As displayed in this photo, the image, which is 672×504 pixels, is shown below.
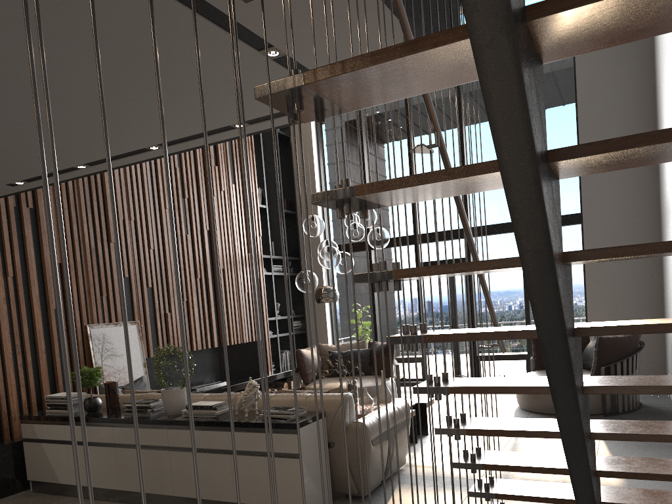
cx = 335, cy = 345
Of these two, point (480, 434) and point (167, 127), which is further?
point (167, 127)

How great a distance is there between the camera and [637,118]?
7809 millimetres

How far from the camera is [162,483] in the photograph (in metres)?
4.40

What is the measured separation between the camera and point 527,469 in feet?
8.50

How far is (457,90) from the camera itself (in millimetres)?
9010

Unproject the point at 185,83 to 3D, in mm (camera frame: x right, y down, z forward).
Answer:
(-773, -1344, 2949)

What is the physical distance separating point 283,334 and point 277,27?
7449mm

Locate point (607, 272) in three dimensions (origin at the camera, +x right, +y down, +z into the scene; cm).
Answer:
(386, -104, 816)

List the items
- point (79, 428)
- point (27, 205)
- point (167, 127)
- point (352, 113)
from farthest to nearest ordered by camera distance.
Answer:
point (352, 113) → point (27, 205) → point (79, 428) → point (167, 127)

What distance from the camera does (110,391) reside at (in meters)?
4.77

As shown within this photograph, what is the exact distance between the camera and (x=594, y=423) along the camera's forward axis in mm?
2371

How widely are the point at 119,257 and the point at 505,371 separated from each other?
886cm

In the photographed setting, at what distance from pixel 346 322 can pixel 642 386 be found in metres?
8.54

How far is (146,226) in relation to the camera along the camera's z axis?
6.87 metres

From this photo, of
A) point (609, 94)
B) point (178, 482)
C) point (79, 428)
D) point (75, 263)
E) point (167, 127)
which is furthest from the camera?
point (609, 94)

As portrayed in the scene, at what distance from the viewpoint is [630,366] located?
253 inches

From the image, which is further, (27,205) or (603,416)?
(603,416)

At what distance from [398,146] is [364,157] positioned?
605 mm

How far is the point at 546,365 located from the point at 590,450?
2.25ft

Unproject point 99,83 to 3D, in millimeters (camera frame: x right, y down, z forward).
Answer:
(-357, -396, 866)

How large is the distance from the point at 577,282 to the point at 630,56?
3.10 meters

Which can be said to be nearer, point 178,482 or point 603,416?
point 178,482

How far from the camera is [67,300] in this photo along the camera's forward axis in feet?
2.83
